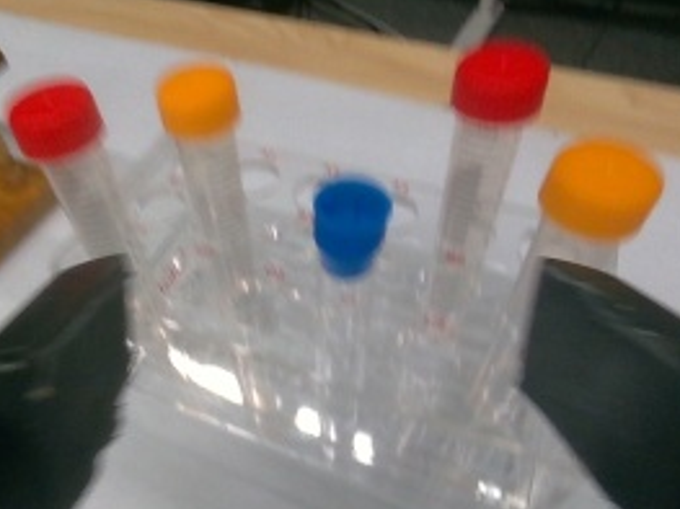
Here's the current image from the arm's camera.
### For a grab at the centre of this view, which way should the robot correct to get the orange cap located at (601, 189), left or right?
Right.

### Slicing the image top to bottom at a point between the orange cap located at (601, 189) and the blue cap located at (352, 202), would the blue cap located at (352, 202) be in the left or right half?
Left.

